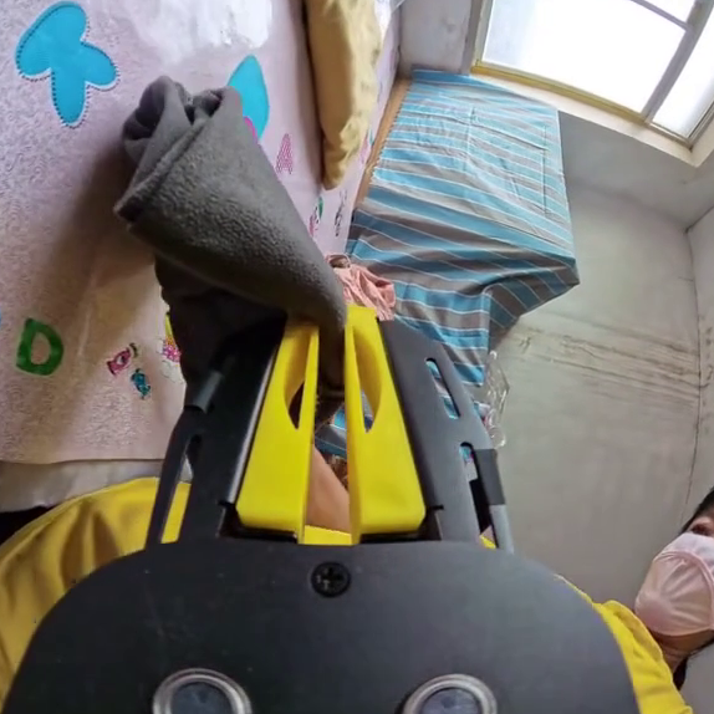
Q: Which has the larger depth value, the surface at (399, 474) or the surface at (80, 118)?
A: The surface at (80, 118).
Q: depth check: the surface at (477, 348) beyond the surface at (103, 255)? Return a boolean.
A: True
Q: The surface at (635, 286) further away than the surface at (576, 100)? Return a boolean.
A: True
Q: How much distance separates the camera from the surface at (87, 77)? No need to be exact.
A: Around 16 centimetres.
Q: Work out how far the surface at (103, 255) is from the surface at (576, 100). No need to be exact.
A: Around 297 centimetres.
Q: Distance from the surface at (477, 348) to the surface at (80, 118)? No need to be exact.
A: Around 143 centimetres.
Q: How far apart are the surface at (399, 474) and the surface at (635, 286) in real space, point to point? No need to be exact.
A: Around 302 centimetres.
